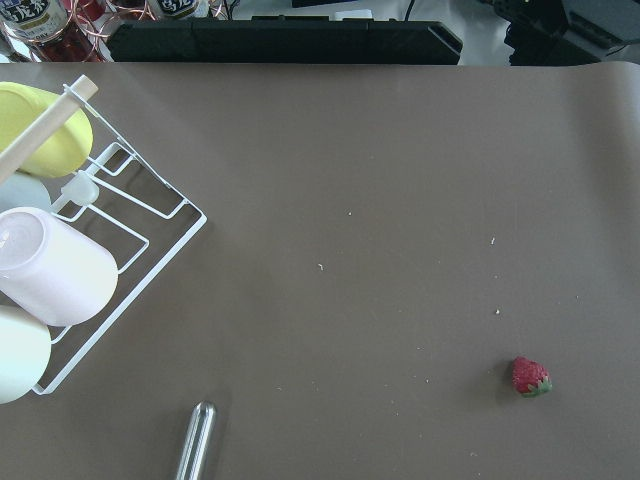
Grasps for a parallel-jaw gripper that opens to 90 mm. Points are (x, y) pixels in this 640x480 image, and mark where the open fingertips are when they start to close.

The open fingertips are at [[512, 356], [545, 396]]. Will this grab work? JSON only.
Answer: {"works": true}

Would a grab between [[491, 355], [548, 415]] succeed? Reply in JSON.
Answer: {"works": true}

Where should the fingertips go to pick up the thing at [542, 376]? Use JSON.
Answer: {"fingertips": [[523, 346], [525, 408]]}

